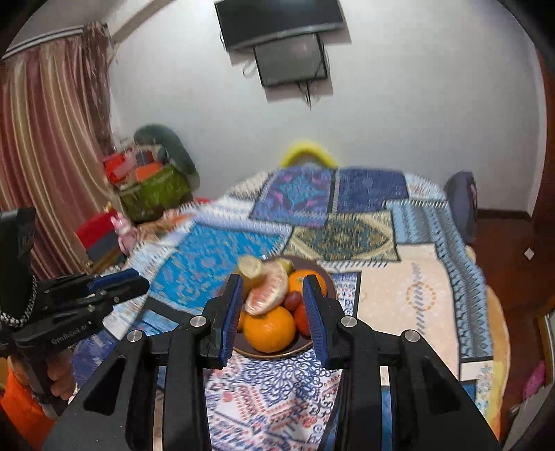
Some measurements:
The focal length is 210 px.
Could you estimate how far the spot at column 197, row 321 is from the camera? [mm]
~77 mm.
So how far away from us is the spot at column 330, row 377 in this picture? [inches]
~8.4 in.
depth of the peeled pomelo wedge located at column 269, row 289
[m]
~0.270 m.
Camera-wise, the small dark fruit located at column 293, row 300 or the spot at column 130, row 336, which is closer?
The spot at column 130, row 336.
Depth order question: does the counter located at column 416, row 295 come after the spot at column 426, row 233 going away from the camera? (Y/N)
N.
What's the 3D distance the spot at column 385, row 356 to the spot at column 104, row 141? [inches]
~89.7 in.
